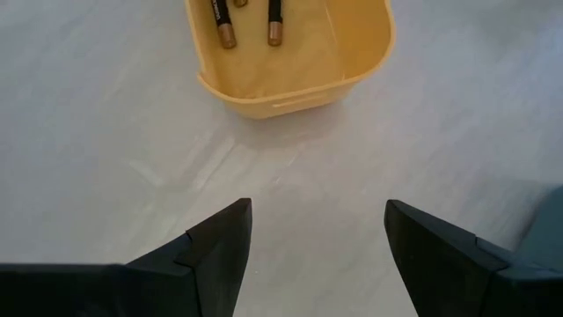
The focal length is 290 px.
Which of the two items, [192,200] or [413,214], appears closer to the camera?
[413,214]

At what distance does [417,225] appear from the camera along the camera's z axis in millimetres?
80

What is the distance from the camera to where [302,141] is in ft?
0.640

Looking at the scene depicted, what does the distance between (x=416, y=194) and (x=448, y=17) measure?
0.445 feet

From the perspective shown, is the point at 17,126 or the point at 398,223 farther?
the point at 17,126

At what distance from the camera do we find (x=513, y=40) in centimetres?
21.0

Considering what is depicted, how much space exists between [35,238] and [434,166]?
268 millimetres

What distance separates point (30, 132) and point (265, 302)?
7.62 inches

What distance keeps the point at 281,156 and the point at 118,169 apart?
0.109 m

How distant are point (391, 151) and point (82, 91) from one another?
218 mm

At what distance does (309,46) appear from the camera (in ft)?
0.658

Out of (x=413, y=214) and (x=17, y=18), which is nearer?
(x=413, y=214)

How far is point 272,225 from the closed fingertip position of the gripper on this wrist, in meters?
0.083

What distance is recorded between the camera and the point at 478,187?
0.194 meters

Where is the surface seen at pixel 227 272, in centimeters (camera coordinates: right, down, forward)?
(-1.6, 3.1, 7.9)

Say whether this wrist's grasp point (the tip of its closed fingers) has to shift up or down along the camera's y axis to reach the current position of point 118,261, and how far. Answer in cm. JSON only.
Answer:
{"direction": "down", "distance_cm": 4.5}

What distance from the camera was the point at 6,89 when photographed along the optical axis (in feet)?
0.636

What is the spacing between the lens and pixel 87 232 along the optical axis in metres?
0.183

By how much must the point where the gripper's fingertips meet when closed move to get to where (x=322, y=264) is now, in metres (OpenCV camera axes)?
(0.015, 0.048, 0.075)

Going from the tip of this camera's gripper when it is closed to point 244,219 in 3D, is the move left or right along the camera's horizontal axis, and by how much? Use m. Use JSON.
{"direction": "left", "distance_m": 0.023}

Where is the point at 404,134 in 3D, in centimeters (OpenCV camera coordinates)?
(8.4, -1.9, 19.8)

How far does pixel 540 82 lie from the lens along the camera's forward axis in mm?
206

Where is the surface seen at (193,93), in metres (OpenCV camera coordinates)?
(-0.062, -0.047, 0.197)

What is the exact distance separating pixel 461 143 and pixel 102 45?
26.3 cm

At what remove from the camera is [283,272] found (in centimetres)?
18.4
